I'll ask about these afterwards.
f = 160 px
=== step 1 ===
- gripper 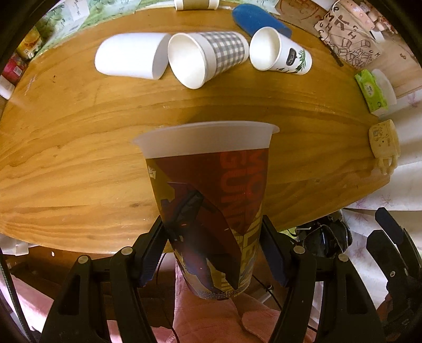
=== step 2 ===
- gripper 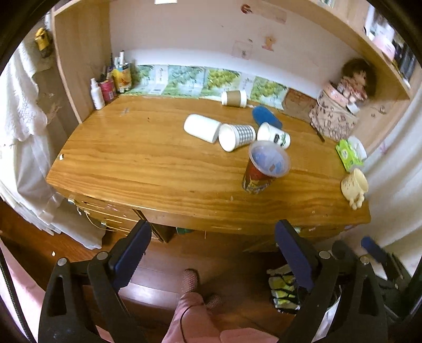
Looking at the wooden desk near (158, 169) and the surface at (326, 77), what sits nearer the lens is the wooden desk near (158, 169).
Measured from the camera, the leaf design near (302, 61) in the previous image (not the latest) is 17 cm away.
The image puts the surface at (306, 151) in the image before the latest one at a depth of 20 cm.
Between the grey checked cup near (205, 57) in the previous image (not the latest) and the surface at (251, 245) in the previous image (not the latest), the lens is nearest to the surface at (251, 245) in the previous image (not the latest).
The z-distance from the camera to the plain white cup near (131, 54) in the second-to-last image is 12 cm.
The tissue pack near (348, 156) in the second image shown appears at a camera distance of 47 cm.
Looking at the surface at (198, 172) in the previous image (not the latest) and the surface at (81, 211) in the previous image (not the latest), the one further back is the surface at (81, 211) in the previous image (not the latest).
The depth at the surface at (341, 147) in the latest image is 51 cm.
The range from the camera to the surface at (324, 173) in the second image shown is 46 cm.
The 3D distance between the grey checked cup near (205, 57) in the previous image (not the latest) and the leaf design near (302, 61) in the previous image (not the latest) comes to 15 cm.
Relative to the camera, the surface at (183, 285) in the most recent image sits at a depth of 75 cm.
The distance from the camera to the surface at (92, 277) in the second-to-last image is 5 cm.
